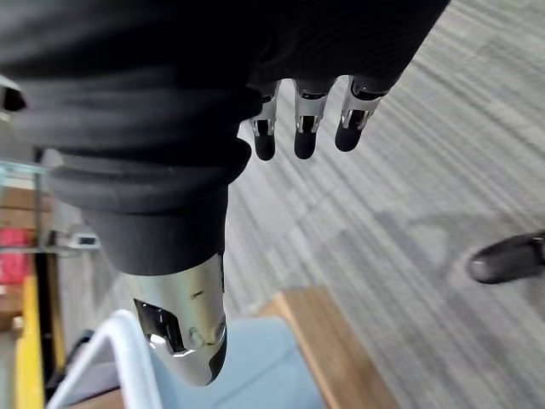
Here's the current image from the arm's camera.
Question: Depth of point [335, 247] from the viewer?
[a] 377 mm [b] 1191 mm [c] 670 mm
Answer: c

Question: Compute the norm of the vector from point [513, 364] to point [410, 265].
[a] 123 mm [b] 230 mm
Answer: b

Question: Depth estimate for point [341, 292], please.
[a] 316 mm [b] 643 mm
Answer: b

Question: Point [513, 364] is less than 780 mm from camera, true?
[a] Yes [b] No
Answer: a

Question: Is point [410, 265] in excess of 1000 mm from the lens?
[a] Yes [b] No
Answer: b

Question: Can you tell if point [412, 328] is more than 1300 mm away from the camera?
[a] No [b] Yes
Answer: a

